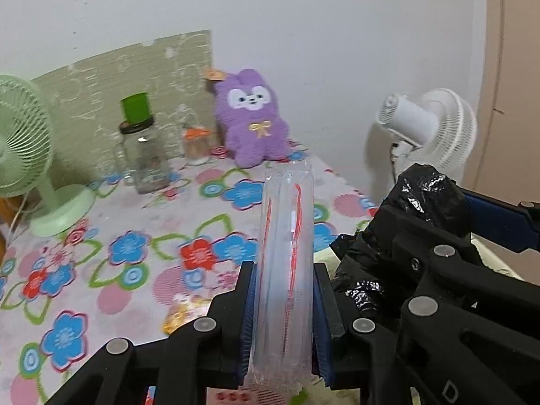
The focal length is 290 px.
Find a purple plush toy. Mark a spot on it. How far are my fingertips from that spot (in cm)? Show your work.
Where the fingertips would meet: at (279, 270), depth ≈ 13.1 cm
Purple plush toy: at (247, 104), depth ≈ 56.5 cm
Ahead = object depth - fingertip depth = 56.5 - 13.1 = 43.4 cm
Right of the fingertips ≈ -6.7 cm
Down from the fingertips ≈ -22.1 cm
Distance = sqrt(ahead^2 + right^2 + down^2) = sqrt(43.4^2 + (-6.7)^2 + (-22.1)^2) = 49.2 cm
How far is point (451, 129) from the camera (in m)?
0.63
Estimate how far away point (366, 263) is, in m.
0.12
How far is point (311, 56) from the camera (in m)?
0.67
